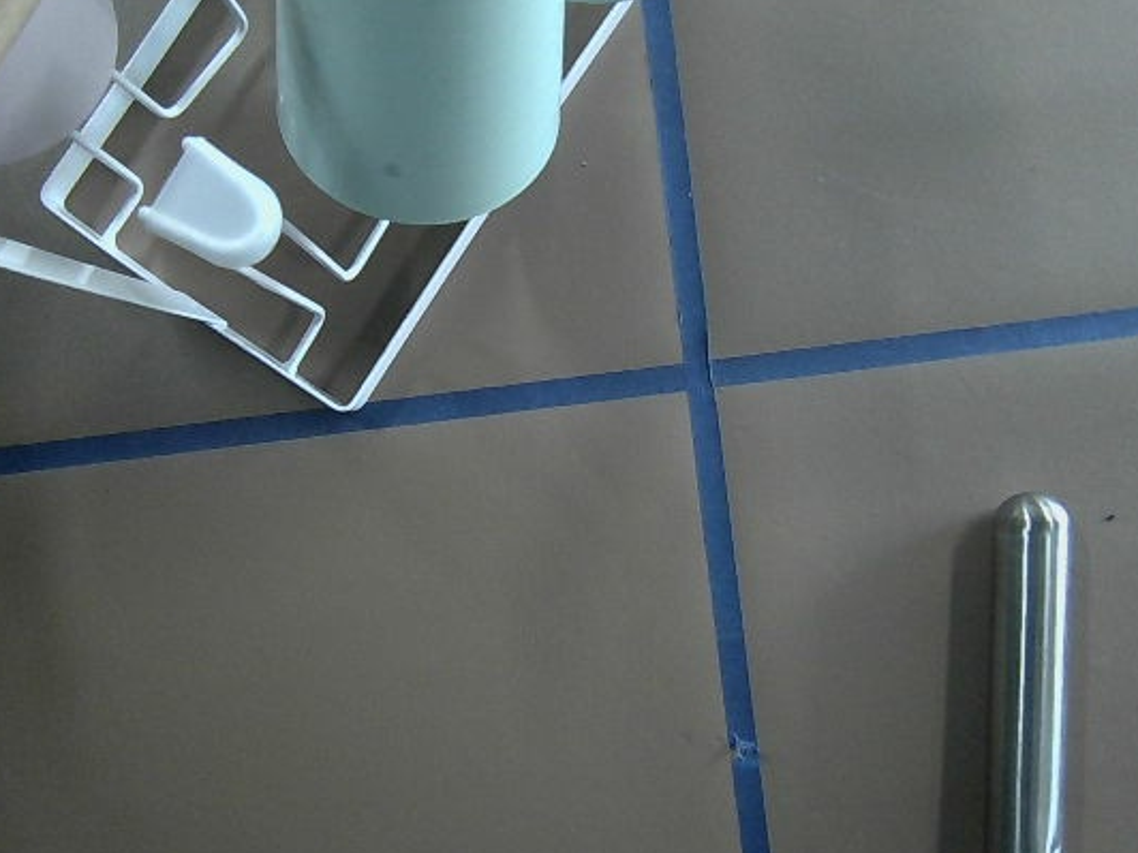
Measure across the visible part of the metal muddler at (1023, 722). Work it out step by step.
Real size ≈ 2.3 cm
Edge pixels: (991, 721), (1064, 724)
Apparent size = √((1064 − 991)² + (724 − 721)²) = 73 px
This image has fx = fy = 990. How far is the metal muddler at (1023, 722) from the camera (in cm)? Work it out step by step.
Depth = focal length × real size ÷ apparent size = 990 × 2.3 ÷ 73 = 31.2 cm
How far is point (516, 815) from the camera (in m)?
0.355
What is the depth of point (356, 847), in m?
0.357
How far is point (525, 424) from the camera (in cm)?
35.1
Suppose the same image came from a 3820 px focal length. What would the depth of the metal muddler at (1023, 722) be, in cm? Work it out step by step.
Depth = focal length × real size ÷ apparent size = 3820 × 2.3 ÷ 73 = 120.4 cm
